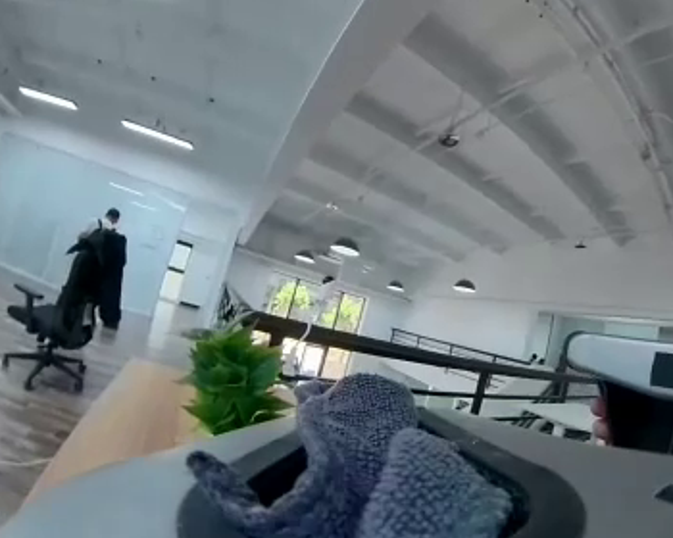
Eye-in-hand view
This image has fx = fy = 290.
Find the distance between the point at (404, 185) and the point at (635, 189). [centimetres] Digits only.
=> 379.9
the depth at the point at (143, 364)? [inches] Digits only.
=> 36.0
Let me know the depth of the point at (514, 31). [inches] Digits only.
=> 69.8
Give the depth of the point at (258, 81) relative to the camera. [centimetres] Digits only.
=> 353.4
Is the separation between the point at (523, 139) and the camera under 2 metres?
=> no
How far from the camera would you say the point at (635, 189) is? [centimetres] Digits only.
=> 275.3
